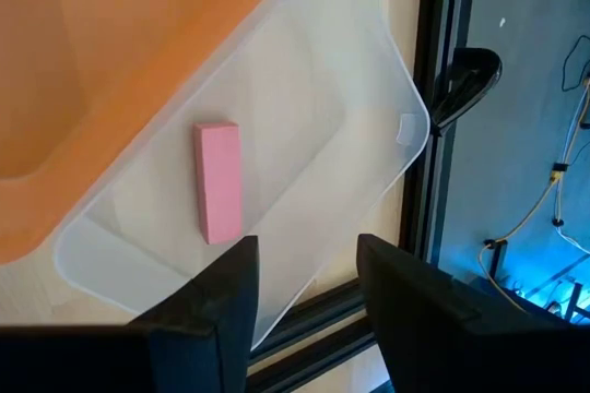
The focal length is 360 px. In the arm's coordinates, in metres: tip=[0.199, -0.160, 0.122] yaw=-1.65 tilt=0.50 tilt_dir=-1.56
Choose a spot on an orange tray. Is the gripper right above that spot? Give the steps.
Orange tray: at (55, 72)
Where the gripper would land: (187, 167)
Offset right in the picture ≈ -0.063 m
Offset up in the picture ≈ 0.055 m
Picture right, in the arm's axes = (cos(yaw), sin(yaw)) = (cos(-1.65), sin(-1.65)) = (-0.079, -0.997)
Picture up, in the arm's axes = (-sin(yaw), cos(yaw)) = (0.997, -0.079)
Move = offset right · picture right + offset up · picture up = -0.063 · (-0.079, -0.997) + 0.055 · (0.997, -0.079) = (0.060, 0.058) m
Goal = tip + move = (0.199, -0.160) + (0.060, 0.058) = (0.259, -0.102) m
Distance to move = √(0.060² + 0.058²) = 0.083 m
Lined up (within 0.02 m)? 0.083 ≥ 0.02, so no
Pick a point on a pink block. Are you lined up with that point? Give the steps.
Pink block: at (217, 137)
Where the gripper would land: (187, 167)
Offset right in the picture ≈ 0.014 m
Offset up in the picture ≈ 0.020 m
Picture right, in the arm's axes = (cos(yaw), sin(yaw)) = (cos(-1.65), sin(-1.65)) = (-0.079, -0.997)
Picture up, in the arm's axes = (-sin(yaw), cos(yaw)) = (0.997, -0.079)
Move = offset right · picture right + offset up · picture up = 0.014 · (-0.079, -0.997) + 0.020 · (0.997, -0.079) = (0.019, -0.016) m
Goal = tip + move = (0.199, -0.160) + (0.019, -0.016) = (0.218, -0.176) m
Distance to move = √(0.019² + (-0.016)²) = 0.025 m
Lined up (within 0.02 m)? 0.025 ≥ 0.02, so no
